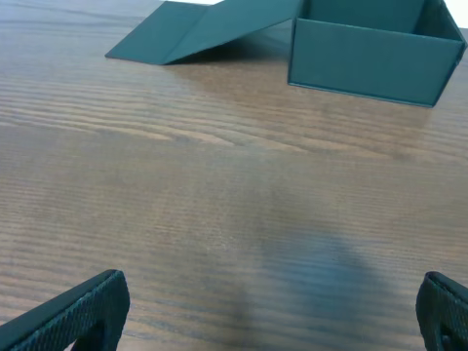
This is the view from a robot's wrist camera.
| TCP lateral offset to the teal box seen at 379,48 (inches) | right 4.7 |
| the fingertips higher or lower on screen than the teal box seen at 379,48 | lower |
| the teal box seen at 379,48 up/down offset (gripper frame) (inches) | up 1.8 |
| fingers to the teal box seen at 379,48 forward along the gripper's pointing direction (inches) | 11.7 |
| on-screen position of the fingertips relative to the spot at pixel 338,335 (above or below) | above |
